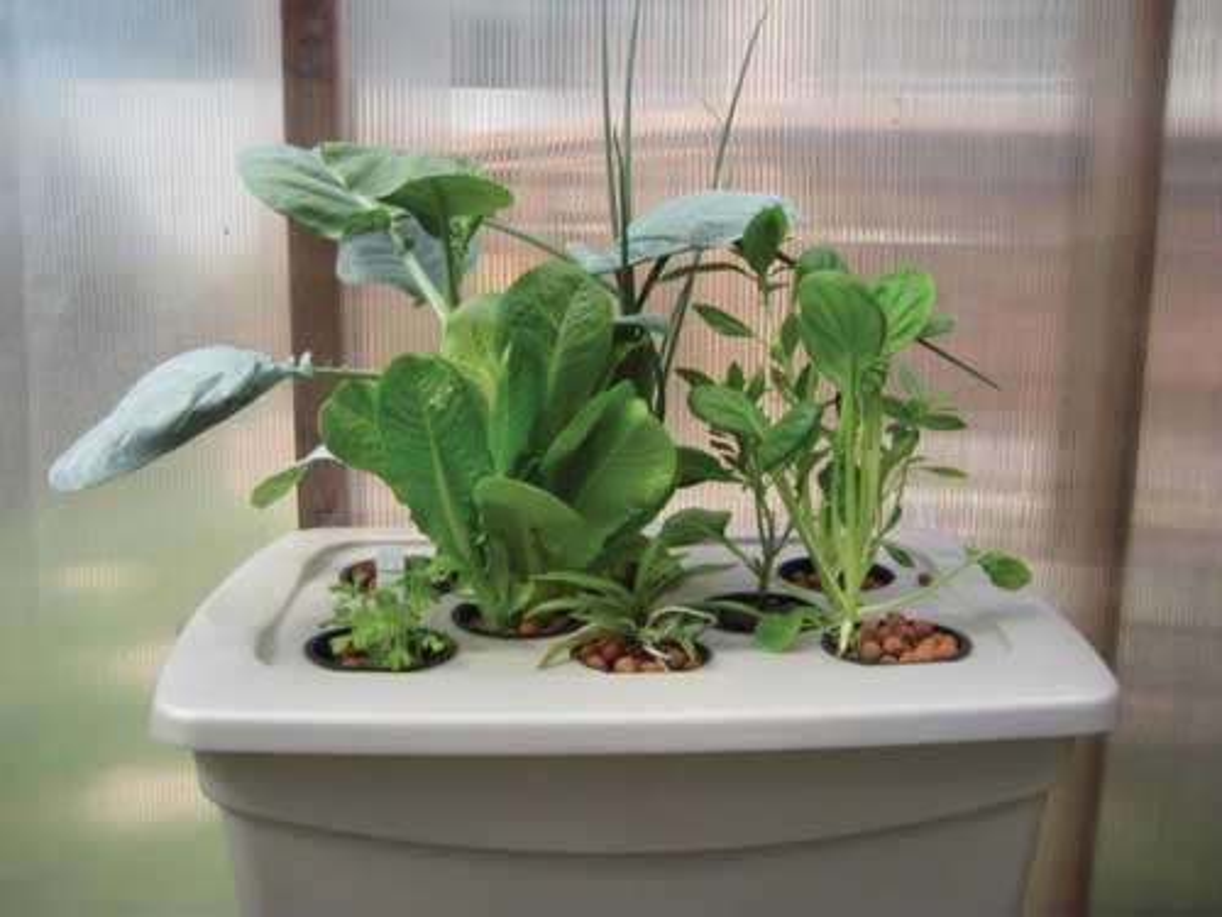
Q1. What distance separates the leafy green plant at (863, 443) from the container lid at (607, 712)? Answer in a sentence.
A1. The estimated distance from the container lid at (607, 712) to the leafy green plant at (863, 443) is 269 millimeters.

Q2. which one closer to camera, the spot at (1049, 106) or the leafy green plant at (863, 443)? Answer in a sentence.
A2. Out of the spot at (1049, 106) and the leafy green plant at (863, 443), closest to the camera is the leafy green plant at (863, 443).

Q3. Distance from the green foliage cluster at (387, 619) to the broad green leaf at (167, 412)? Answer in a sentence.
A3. The real-world distance between the broad green leaf at (167, 412) and the green foliage cluster at (387, 619) is approximately 178 millimeters.

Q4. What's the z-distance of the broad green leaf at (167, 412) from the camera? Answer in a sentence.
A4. From the lens, the broad green leaf at (167, 412) is about 1053 millimeters away.

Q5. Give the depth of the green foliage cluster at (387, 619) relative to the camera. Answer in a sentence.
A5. Seen from the camera, the green foliage cluster at (387, 619) lies at a depth of 1094 millimeters.

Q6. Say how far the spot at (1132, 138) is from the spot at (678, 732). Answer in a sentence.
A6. The spot at (1132, 138) and the spot at (678, 732) are 700 millimeters apart.

